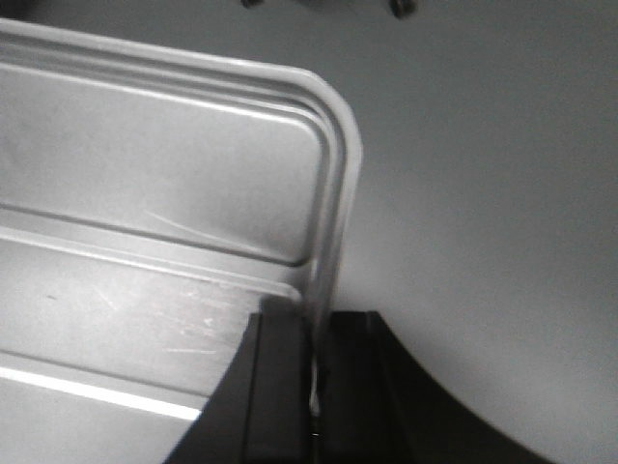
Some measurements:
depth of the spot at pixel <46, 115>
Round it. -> 0.13 m
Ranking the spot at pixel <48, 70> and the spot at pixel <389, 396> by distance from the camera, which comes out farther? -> The spot at pixel <48, 70>
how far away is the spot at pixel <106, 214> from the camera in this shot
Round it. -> 0.13 m
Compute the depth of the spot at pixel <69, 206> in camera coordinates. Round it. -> 0.13 m
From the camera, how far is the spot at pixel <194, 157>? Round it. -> 0.13 m
